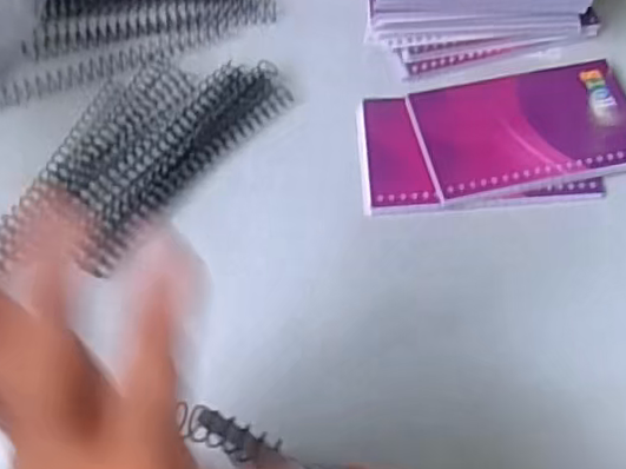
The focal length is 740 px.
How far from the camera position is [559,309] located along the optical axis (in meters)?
0.368

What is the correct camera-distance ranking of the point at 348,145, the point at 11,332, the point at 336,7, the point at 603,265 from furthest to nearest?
the point at 336,7, the point at 348,145, the point at 603,265, the point at 11,332

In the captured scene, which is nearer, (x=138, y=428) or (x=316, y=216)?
(x=138, y=428)

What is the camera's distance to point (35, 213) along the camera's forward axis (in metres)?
0.422

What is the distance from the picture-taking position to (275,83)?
0.456 m

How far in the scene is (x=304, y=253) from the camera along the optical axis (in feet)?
1.305

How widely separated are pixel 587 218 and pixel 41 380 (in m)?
0.295

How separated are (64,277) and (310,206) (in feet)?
0.434

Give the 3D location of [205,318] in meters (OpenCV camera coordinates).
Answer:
(-0.052, 0.041, 0.380)

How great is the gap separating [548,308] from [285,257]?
140 mm

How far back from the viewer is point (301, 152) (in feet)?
1.421

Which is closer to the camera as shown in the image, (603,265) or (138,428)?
(138,428)

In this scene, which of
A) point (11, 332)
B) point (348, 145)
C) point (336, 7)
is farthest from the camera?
point (336, 7)

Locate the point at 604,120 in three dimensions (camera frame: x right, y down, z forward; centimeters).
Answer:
(17.1, -6.7, 41.3)

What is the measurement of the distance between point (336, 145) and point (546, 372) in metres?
0.175

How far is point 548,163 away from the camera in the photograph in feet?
1.319

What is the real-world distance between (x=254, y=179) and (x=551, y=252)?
0.562 feet

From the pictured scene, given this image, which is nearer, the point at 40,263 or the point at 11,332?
the point at 11,332

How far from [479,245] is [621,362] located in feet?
0.302

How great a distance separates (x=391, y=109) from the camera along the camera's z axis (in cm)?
43.5

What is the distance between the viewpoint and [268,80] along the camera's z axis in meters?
0.457

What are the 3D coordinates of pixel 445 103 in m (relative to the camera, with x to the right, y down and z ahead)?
(0.079, -0.078, 0.429)

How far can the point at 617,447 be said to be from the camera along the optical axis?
33.4 cm
